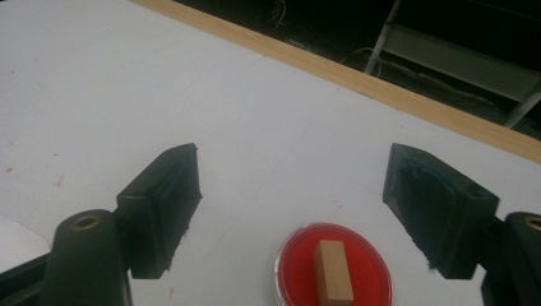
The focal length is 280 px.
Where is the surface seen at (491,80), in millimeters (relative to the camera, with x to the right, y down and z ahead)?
(1061, -344, 1316)

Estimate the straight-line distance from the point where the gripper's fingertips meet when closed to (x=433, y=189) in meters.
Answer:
0.05

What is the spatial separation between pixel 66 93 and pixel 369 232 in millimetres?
335

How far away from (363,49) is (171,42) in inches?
55.47

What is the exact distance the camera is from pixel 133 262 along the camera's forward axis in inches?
2.72

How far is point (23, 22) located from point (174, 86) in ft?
0.86

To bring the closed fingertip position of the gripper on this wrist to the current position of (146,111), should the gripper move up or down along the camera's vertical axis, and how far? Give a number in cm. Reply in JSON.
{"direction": "up", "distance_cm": 5.0}

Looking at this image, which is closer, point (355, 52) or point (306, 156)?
point (306, 156)

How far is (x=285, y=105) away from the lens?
1.081 feet

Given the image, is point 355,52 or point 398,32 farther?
point 355,52

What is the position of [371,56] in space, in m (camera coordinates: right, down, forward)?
(0.561, -0.529, 1.521)

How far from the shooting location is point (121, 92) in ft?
1.02

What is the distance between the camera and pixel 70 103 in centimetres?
28.7

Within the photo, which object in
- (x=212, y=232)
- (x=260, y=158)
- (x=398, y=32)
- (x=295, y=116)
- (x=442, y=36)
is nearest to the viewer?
(x=212, y=232)

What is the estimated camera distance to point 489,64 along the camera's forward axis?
128.3 cm

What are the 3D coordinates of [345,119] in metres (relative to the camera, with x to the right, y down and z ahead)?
(0.088, -0.039, 0.326)

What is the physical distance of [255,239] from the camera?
21.0 cm

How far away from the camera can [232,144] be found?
0.902ft

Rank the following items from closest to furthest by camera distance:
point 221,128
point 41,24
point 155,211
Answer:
point 155,211 → point 221,128 → point 41,24

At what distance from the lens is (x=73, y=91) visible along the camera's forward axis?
302 mm

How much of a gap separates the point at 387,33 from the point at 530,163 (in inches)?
52.19

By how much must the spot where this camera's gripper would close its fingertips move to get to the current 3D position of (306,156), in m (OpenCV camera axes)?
(0.028, -0.003, 0.164)

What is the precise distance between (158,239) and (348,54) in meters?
1.75

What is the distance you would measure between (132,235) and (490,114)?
197.1 centimetres

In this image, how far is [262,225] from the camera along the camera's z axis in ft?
0.72

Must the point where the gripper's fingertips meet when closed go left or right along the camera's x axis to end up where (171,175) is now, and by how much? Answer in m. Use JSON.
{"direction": "left", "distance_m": 0.036}
